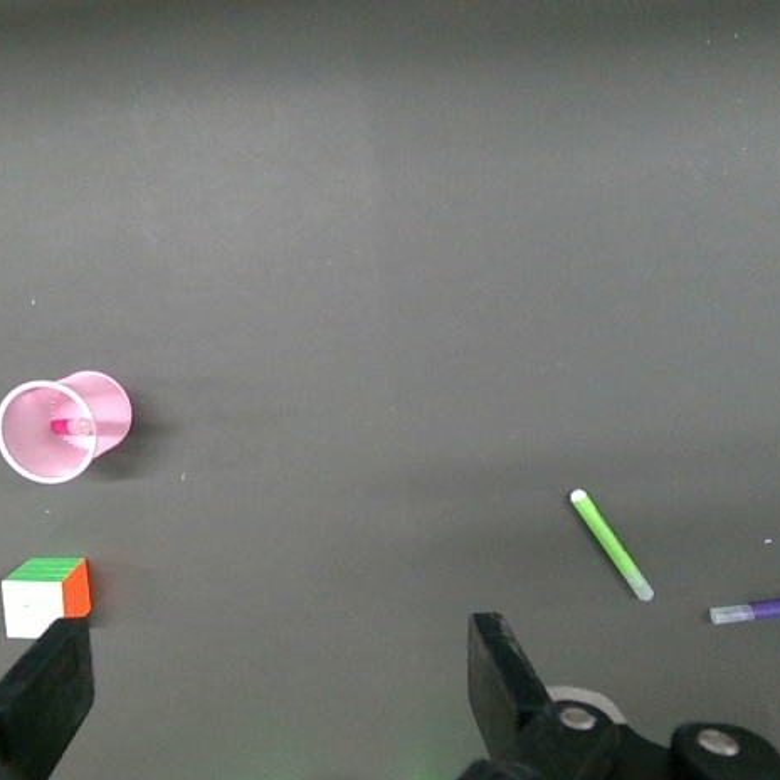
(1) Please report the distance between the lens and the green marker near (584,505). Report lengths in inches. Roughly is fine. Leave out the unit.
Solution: 24
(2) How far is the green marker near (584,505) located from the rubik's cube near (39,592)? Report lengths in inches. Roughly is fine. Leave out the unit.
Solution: 21
